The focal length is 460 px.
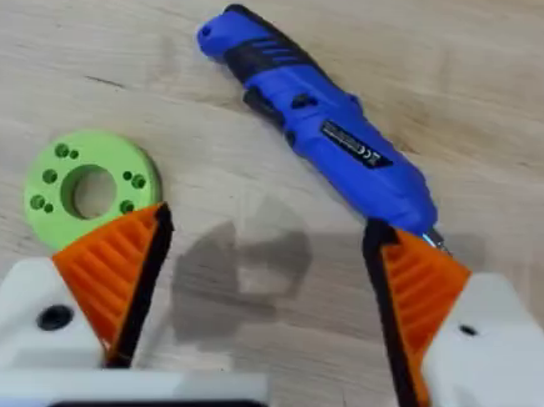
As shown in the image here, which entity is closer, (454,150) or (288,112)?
(288,112)

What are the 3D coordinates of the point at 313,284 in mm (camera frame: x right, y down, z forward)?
(28, 56, 319)

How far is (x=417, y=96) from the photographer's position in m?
0.34

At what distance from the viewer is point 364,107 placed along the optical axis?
0.34 metres

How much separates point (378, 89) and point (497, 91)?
0.09m

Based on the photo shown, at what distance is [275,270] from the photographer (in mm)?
319

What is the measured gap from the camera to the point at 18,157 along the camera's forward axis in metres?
0.33

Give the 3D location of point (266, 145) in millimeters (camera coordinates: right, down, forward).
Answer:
(-4, -42, 331)

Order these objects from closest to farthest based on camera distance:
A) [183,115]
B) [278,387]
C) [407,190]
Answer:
[407,190], [278,387], [183,115]

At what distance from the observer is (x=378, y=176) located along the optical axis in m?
0.29

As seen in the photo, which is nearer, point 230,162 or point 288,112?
point 288,112

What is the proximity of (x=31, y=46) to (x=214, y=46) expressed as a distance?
14.3 centimetres

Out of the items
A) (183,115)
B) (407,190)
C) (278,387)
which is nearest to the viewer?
(407,190)

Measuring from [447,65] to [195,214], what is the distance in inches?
8.49

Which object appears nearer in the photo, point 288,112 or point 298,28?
point 288,112

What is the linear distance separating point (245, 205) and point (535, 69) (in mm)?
238

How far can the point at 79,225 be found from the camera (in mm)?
301

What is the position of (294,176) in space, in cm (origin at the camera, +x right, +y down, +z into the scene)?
(1.6, -1.9, 32.9)

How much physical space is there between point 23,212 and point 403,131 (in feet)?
0.92

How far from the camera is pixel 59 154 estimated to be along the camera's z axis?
0.31 metres

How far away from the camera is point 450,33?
0.35 m

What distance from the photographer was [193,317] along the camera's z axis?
1.028 ft

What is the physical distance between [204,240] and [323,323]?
100mm
